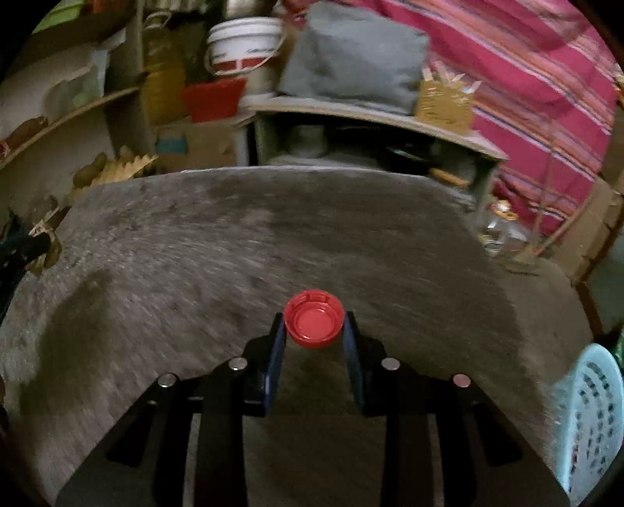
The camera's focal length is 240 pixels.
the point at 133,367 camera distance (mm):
138
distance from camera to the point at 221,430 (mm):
44
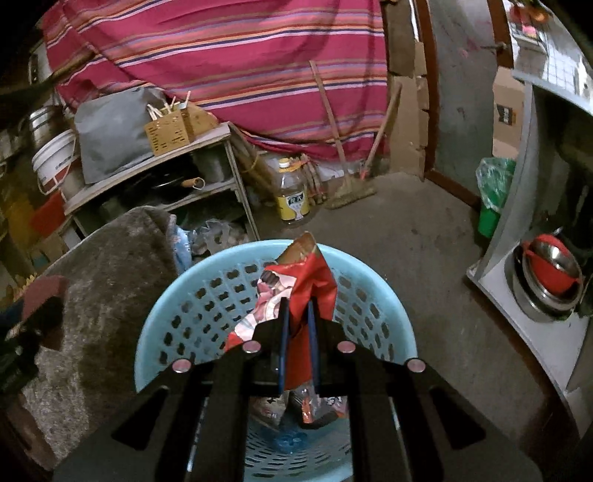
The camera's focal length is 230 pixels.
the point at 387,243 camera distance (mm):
982
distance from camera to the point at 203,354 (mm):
255
